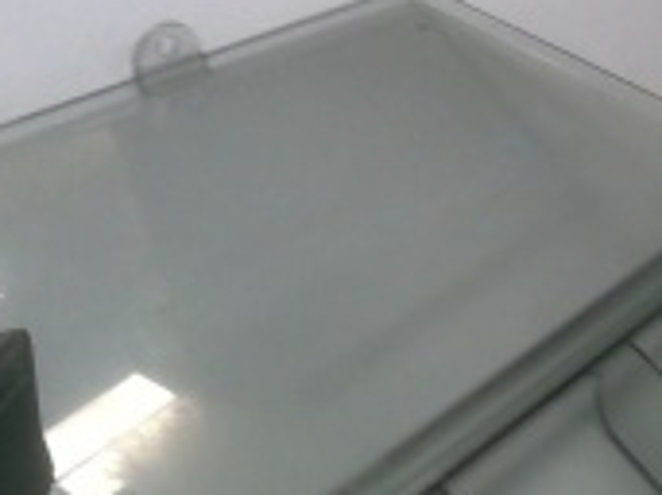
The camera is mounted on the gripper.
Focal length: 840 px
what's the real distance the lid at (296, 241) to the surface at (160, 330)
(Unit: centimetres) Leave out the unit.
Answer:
4.1
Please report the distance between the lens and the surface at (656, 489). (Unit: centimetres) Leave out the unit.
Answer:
18.6
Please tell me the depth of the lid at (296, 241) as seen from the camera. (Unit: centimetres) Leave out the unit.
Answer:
20.0
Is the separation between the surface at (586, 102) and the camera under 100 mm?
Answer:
Nope.
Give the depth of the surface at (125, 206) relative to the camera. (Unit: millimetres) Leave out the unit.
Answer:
192
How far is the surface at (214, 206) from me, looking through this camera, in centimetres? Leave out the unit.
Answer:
19.9
